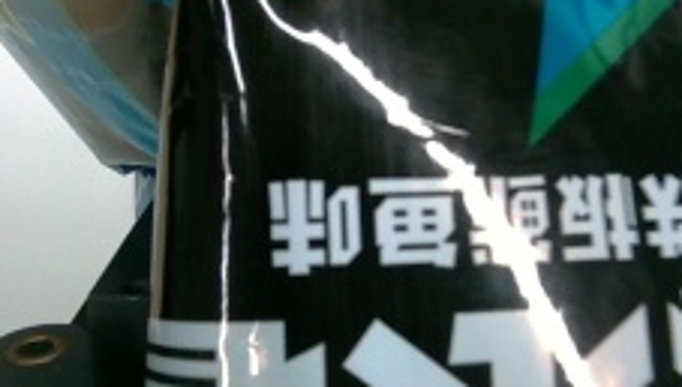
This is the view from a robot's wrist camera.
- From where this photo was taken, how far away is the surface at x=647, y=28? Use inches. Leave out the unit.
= 2.5
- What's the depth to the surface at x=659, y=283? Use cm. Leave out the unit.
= 6.2
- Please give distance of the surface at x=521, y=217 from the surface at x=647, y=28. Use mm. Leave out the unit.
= 22
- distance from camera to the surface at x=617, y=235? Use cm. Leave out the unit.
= 6.1
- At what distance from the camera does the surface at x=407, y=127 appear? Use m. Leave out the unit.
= 0.060
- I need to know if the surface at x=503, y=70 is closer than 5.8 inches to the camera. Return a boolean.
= true
